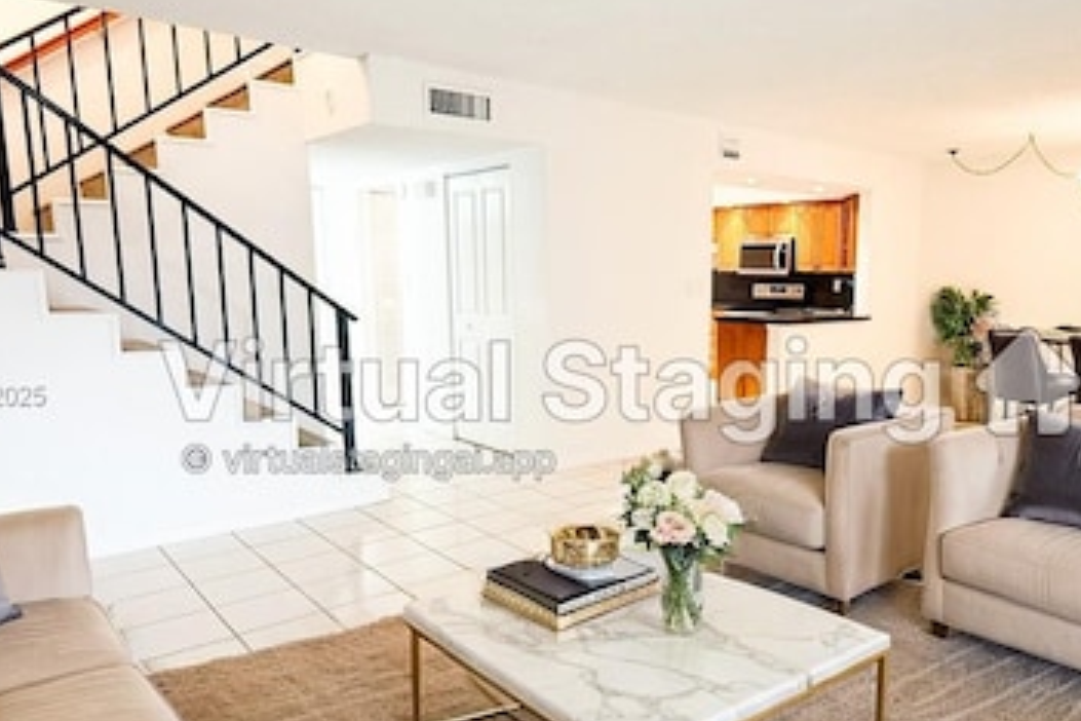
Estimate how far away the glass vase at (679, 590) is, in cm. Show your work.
Opposite edges: (681, 547), (682, 634)
Physical size ≈ 21.1 cm
Size in the image = √((682 - 681)² + (634 - 547)²) = 87 px
Focal length ≈ 830 px
Depth = focal length · physical size / size in the image = 830 · 21.1 / 87 = 201.3 cm
